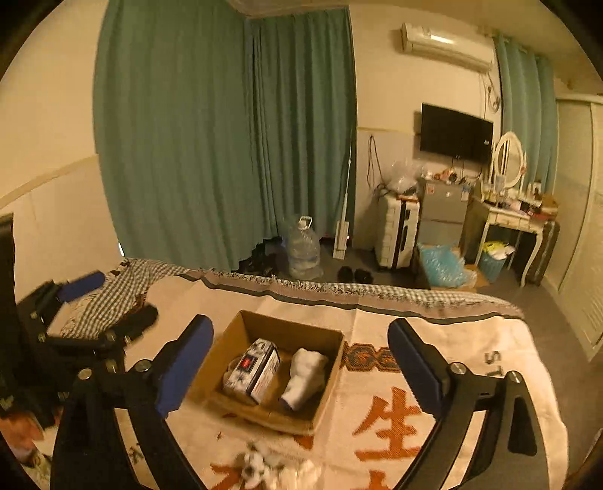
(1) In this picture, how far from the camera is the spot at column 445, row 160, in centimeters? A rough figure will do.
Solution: 164 centimeters
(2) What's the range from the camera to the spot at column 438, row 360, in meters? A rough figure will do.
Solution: 0.08 meters
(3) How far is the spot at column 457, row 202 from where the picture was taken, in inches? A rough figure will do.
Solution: 58 inches
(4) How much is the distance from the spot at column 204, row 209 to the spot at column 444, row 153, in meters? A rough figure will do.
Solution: 1.97 meters
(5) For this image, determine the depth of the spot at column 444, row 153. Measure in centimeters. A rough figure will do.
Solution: 160 centimeters
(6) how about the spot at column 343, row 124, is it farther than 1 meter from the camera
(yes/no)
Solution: yes
